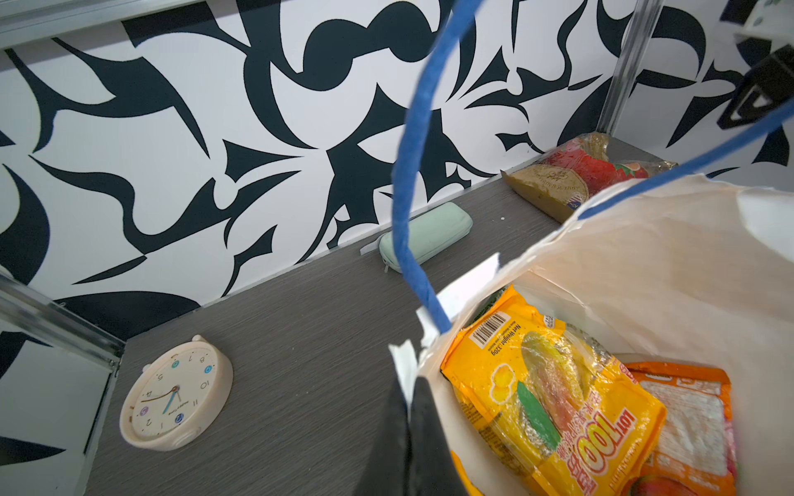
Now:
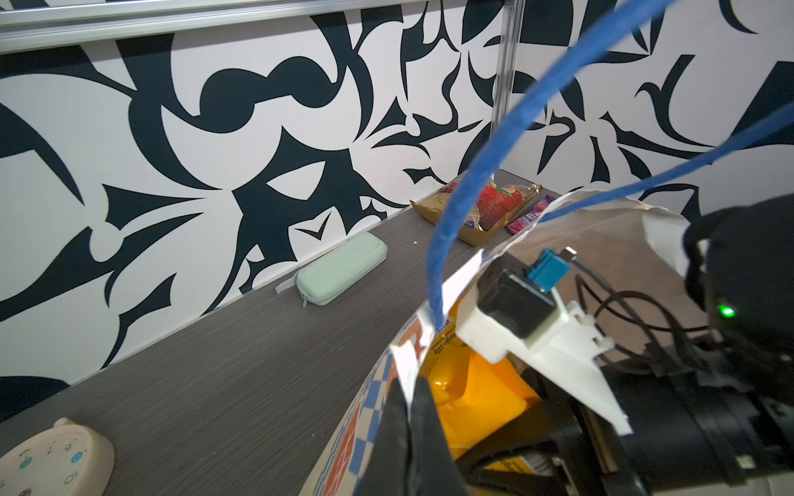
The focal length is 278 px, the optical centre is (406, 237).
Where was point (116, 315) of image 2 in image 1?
[232, 255]
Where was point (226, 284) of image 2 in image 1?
[316, 239]
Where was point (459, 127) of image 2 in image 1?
[570, 83]
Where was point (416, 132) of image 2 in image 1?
[517, 90]
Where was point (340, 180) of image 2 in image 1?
[427, 143]
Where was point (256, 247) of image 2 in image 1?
[343, 207]
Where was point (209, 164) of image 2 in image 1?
[308, 123]
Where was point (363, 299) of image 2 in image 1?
[444, 273]
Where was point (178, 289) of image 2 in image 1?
[278, 240]
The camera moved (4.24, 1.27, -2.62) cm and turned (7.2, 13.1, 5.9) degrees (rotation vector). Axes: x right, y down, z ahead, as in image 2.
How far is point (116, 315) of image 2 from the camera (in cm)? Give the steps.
Same point in image 1: (232, 255)
Lens distortion: small
With the camera's turn undone = (232, 255) rotated by (-7.2, -13.1, -5.9) degrees = (126, 324)
Parallax in x = 126 − 116 = 10 px
Pixels from centre = 126 − 406 = -280 px
Depth = (focal length × move right − pixels from centre × move ahead) ÷ parallax = (278 × 4.24 − (-280) × (-2.62)) ÷ 10 = (1178.72 − 733.6) ÷ 10 = 445.12 ÷ 10 = 44.5 cm
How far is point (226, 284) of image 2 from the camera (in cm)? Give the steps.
Same point in image 1: (316, 239)
Lens distortion: small
With the camera's turn undone = (316, 239) rotated by (-7.2, -13.1, -5.9) degrees = (240, 290)
Parallax in x = 240 − 226 = 14 px
Pixels from centre = 240 − 406 = -166 px
Depth = (focal length × move right − pixels from centre × move ahead) ÷ parallax = (278 × 4.24 − (-166) × (-2.62)) ÷ 14 = (1178.72 − 434.92) ÷ 14 = 743.8 ÷ 14 = 53.1 cm
